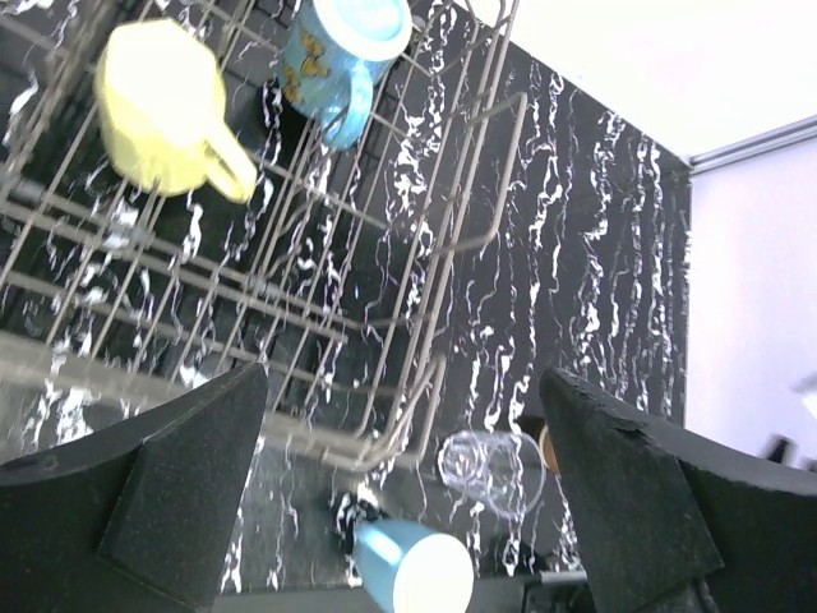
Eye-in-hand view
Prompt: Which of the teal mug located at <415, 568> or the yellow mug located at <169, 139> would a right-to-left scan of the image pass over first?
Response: The teal mug

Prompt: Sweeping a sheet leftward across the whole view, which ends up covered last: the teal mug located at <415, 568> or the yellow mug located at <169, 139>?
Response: The yellow mug

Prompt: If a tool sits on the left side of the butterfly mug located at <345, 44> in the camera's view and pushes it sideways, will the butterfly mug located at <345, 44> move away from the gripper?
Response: No

